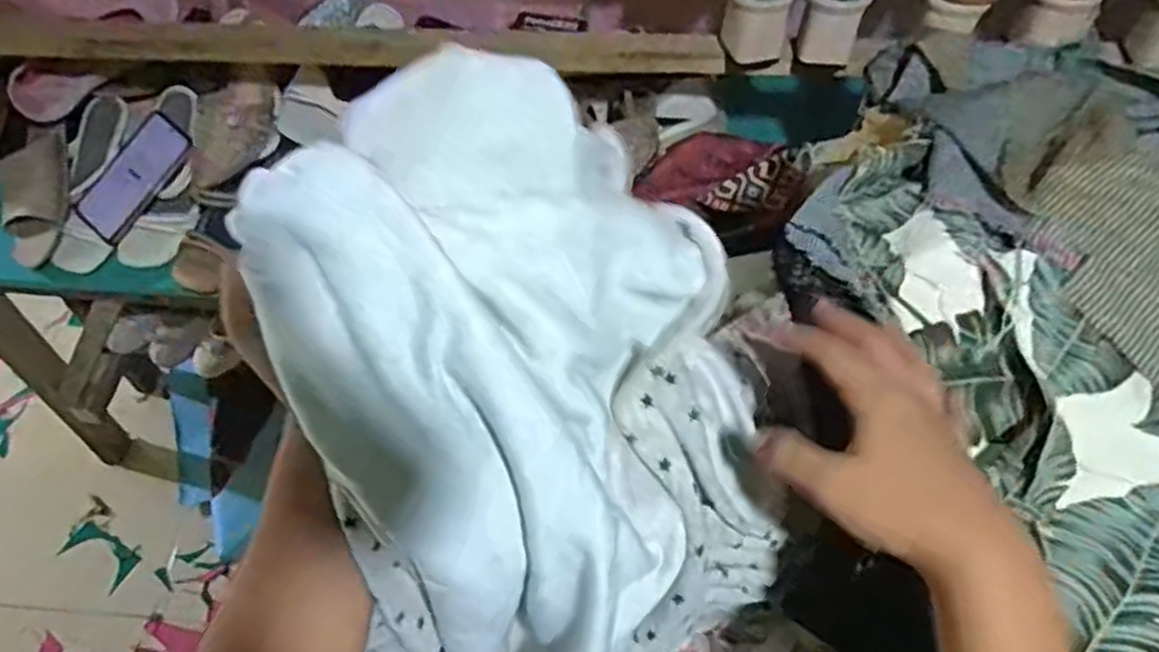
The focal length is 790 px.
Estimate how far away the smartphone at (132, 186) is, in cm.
98.8
